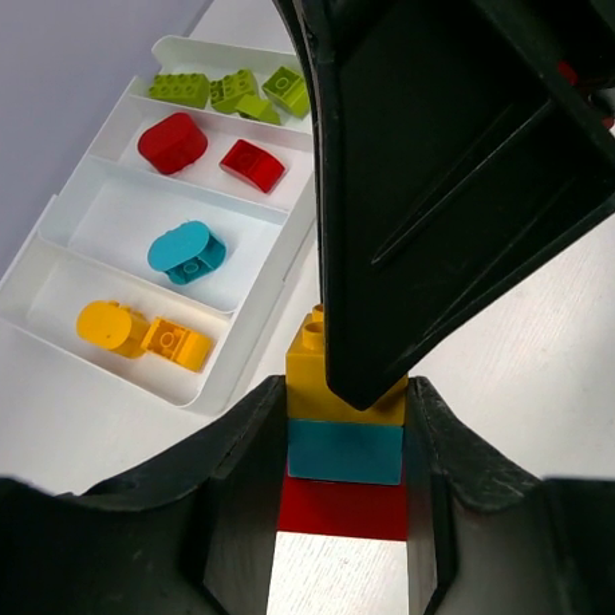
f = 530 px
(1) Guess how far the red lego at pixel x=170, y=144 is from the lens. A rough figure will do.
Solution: 51cm
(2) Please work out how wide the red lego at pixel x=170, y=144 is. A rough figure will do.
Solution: 6cm
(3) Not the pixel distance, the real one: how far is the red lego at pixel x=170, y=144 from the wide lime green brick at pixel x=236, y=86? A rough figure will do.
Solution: 9cm
